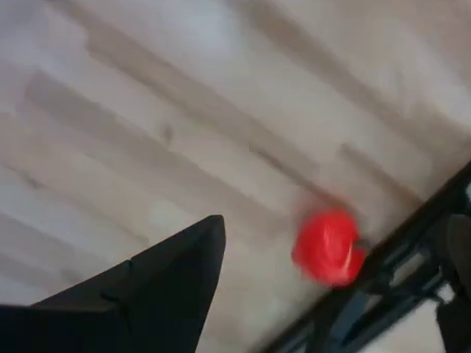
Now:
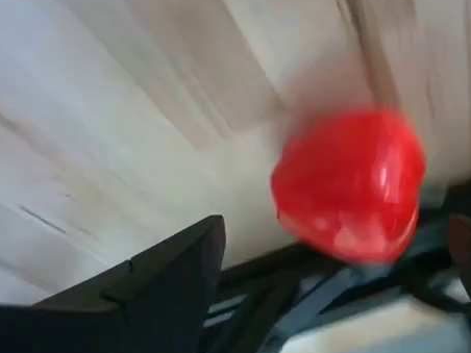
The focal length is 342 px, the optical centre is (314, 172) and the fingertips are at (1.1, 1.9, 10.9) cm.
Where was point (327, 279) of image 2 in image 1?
[349, 299]
